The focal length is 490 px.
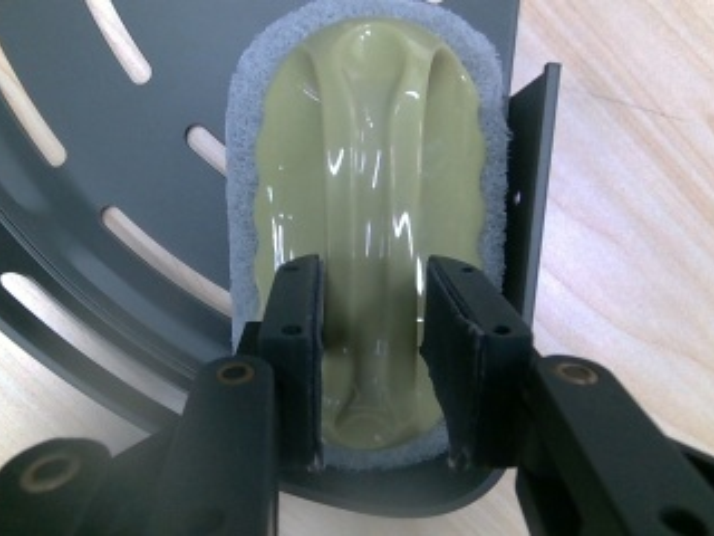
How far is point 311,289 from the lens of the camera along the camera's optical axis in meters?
0.088

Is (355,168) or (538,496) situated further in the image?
(355,168)

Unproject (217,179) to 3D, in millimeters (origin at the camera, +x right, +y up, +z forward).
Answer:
(-47, 30, 160)

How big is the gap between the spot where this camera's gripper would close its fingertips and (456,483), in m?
0.052

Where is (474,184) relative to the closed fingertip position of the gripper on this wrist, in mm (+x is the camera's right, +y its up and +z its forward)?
(24, 26, 3)

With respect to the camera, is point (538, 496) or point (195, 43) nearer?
point (538, 496)

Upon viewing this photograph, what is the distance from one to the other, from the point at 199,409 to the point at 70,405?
0.142 m

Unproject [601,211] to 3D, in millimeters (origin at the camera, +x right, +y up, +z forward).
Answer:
(81, 19, 164)

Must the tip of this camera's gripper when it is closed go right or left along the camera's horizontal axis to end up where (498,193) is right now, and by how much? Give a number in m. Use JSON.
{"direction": "right", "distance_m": 0.032}

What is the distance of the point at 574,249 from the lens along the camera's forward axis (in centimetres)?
16.6

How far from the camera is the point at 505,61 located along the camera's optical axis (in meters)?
0.156

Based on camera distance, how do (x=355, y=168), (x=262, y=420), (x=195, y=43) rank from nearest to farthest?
(x=262, y=420) < (x=355, y=168) < (x=195, y=43)

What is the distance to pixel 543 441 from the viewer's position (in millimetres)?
67

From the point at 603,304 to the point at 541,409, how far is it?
4.58 inches

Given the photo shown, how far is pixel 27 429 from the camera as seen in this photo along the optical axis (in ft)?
0.565

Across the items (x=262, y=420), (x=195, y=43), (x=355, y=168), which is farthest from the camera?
(x=195, y=43)

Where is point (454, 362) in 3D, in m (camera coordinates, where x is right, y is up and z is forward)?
(0.016, -0.016, 0.084)

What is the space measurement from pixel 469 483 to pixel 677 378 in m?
0.101

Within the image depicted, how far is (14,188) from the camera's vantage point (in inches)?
6.24

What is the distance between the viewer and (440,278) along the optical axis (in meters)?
0.093

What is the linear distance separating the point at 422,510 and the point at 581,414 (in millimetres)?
67

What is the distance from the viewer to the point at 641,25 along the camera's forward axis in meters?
0.157

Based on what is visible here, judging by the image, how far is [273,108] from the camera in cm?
11.5

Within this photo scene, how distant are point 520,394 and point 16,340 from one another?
12.8cm

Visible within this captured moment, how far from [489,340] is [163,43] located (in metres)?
0.143

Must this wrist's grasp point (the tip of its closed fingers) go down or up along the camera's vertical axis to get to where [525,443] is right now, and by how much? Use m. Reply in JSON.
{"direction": "down", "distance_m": 0.020}

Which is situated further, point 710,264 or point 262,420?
point 710,264
